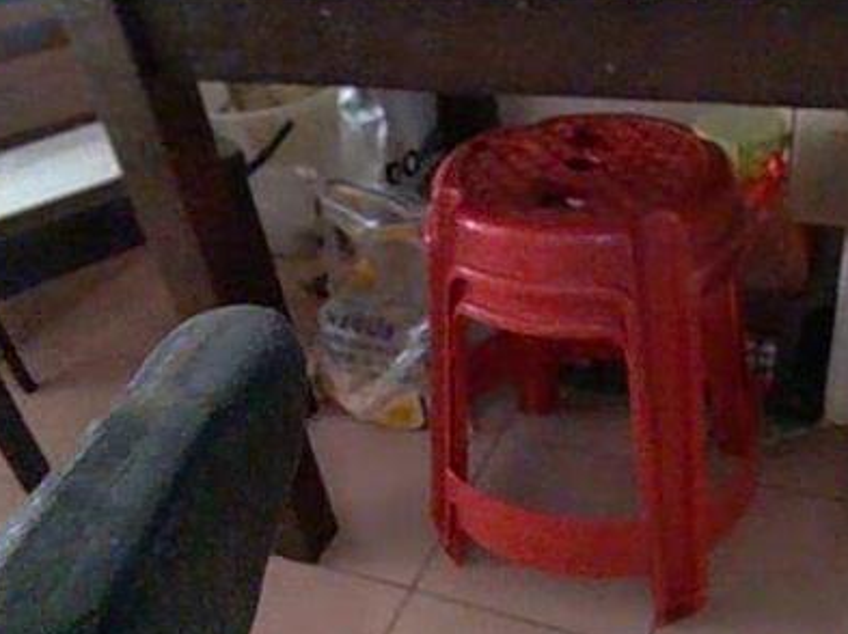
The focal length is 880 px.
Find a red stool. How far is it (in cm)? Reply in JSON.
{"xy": [583, 233], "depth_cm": 72.8}
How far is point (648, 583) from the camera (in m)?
0.967
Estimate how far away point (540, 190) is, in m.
0.794
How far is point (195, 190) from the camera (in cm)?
76.2
